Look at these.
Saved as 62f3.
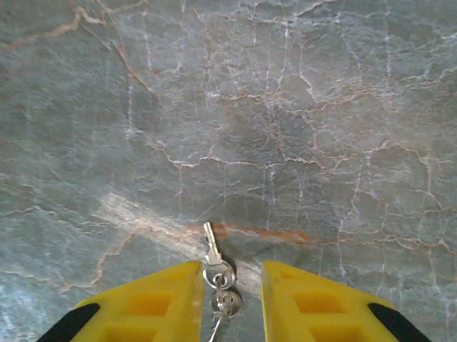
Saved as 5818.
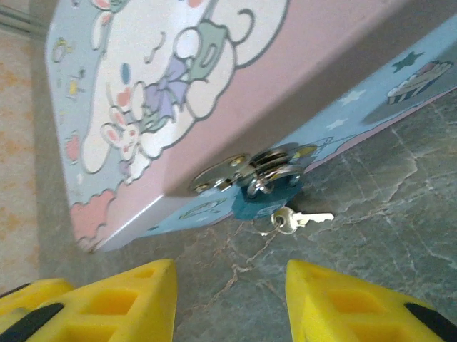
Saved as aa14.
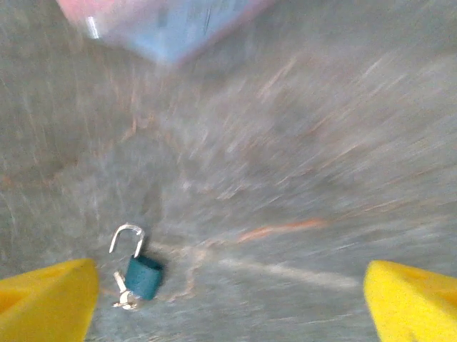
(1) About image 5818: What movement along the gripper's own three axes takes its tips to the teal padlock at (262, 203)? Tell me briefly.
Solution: Roughly 1 centimeter right, 1 centimeter up and 2 centimeters forward.
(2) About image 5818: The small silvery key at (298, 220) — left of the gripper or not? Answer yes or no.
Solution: No.
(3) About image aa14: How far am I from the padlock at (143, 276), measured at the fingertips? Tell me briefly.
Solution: 12 centimeters from the fingertips.
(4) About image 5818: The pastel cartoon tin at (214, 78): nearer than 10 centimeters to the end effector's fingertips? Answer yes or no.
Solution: Yes.
